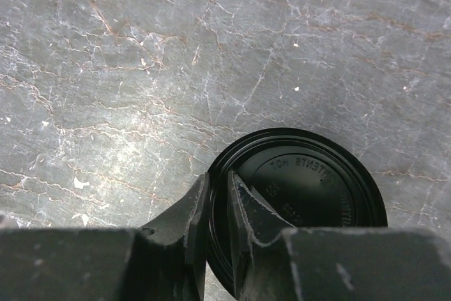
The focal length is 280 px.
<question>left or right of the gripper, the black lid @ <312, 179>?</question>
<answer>right</answer>
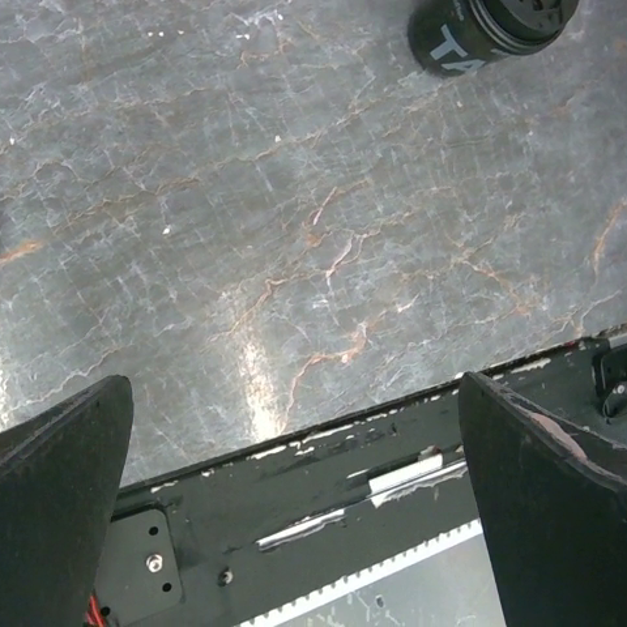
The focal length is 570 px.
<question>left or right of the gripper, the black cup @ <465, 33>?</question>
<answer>right</answer>
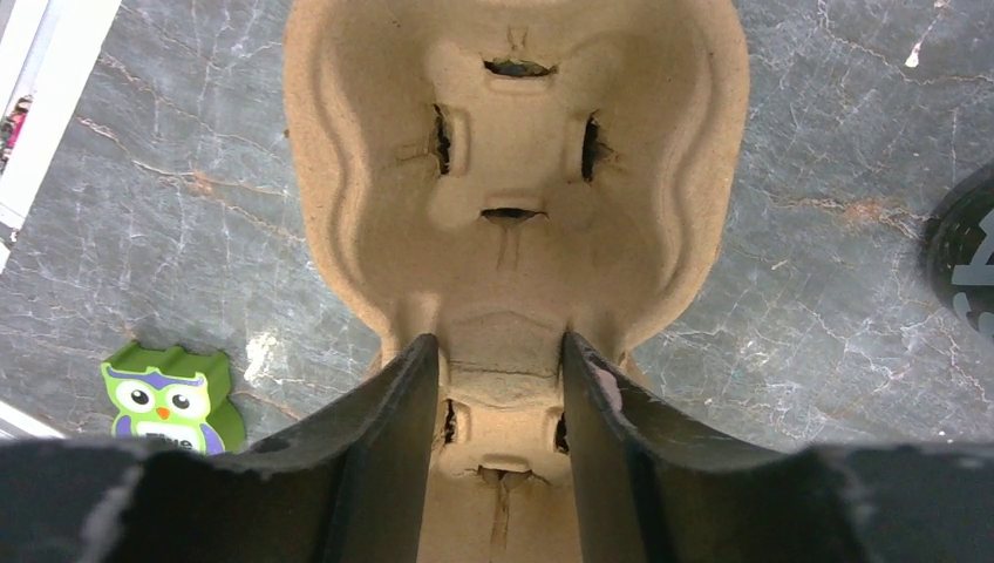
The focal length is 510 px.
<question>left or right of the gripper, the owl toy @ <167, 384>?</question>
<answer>left</answer>
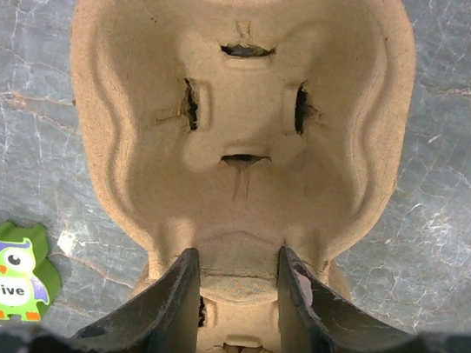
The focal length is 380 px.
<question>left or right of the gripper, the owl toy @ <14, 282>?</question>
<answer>left</answer>
